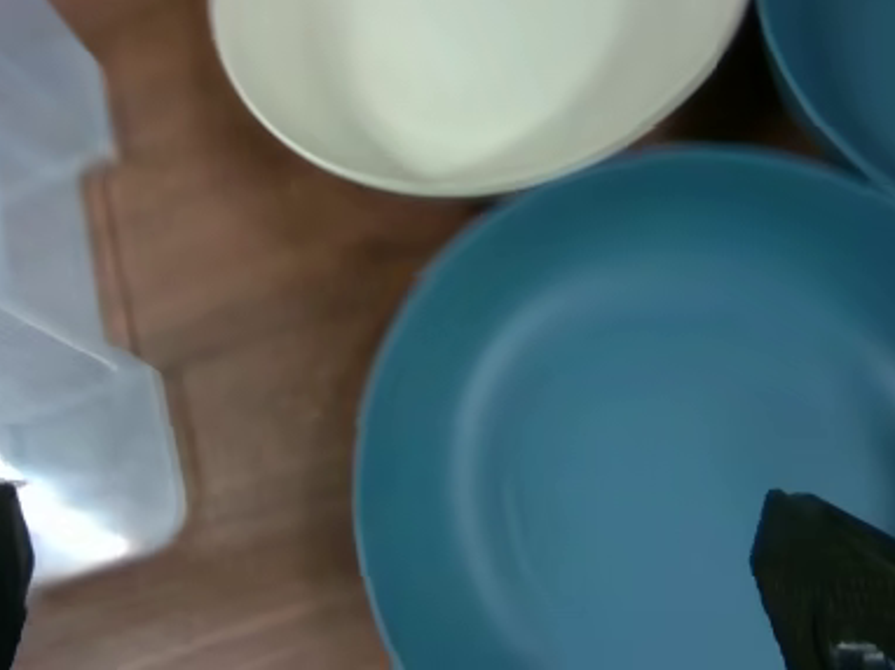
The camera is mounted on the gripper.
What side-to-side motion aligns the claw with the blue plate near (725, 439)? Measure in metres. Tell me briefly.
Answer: Maybe 0.104 m to the right.
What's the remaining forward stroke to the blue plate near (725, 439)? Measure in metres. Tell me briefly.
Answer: Approximately 0.132 m.
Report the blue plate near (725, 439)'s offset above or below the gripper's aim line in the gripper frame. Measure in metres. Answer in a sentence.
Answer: It's 0.093 m down.
